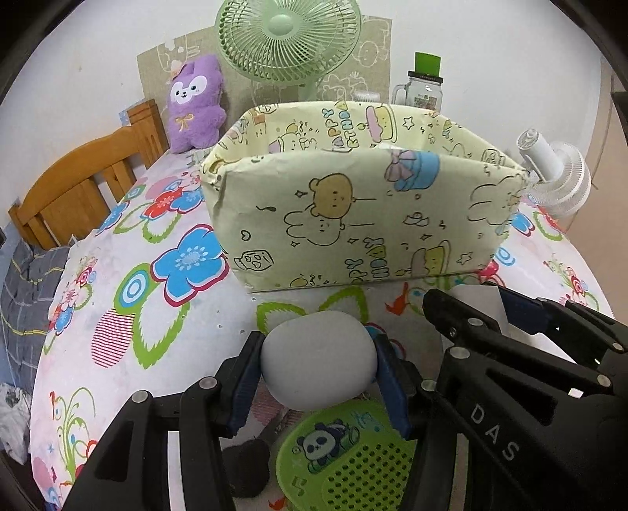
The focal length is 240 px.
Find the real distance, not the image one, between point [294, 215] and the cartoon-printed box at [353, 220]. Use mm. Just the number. 30
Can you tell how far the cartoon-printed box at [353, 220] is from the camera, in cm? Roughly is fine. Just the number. 12
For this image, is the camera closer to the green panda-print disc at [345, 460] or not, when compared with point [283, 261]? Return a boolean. True
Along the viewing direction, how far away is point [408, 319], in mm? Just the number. 151
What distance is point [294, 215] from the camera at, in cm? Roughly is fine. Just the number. 11
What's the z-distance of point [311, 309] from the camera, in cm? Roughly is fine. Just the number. 16
